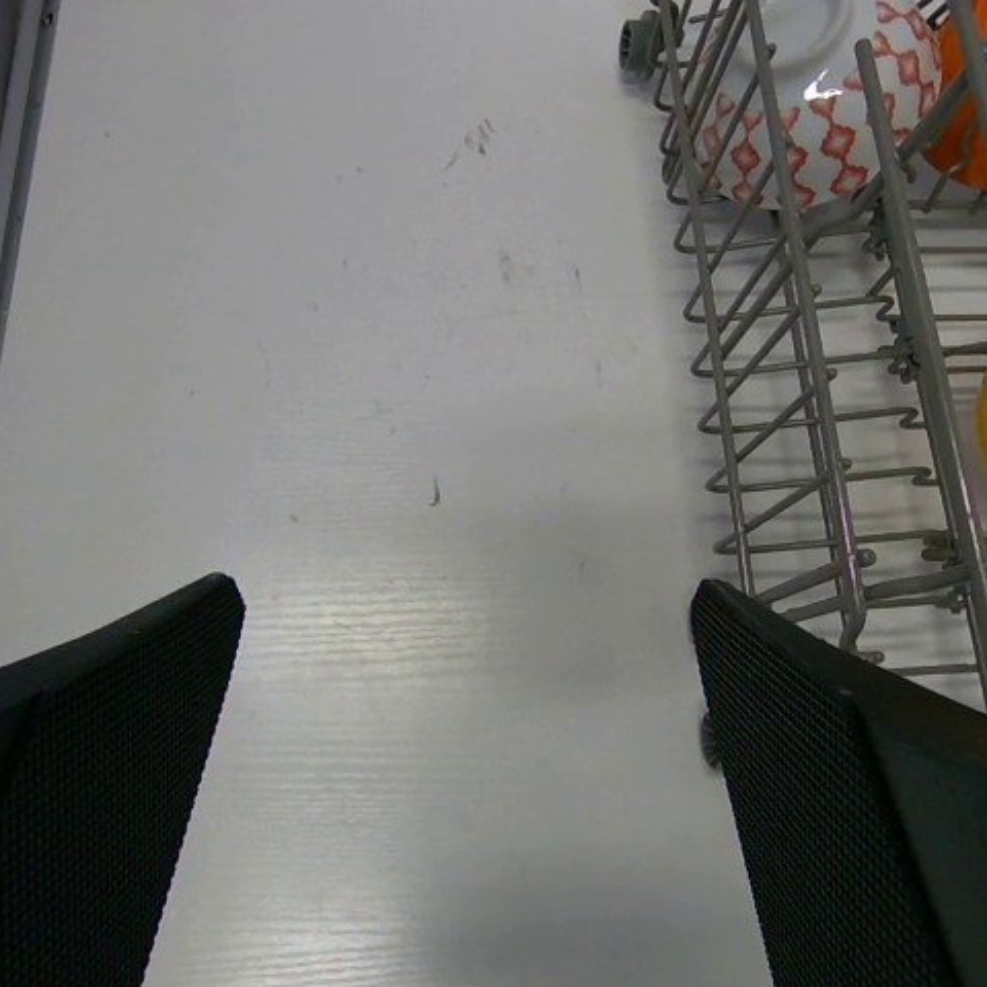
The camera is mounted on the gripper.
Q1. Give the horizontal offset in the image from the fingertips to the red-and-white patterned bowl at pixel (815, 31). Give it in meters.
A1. 0.140 m right.

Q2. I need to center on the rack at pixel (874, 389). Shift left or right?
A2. Right.

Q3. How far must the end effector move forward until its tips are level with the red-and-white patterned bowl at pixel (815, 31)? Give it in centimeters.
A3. 29.4 cm.

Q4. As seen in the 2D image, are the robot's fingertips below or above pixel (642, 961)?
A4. Above.

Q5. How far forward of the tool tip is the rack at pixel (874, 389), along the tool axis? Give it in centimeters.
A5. 23.3 cm.

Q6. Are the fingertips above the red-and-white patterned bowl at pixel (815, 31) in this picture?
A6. No.

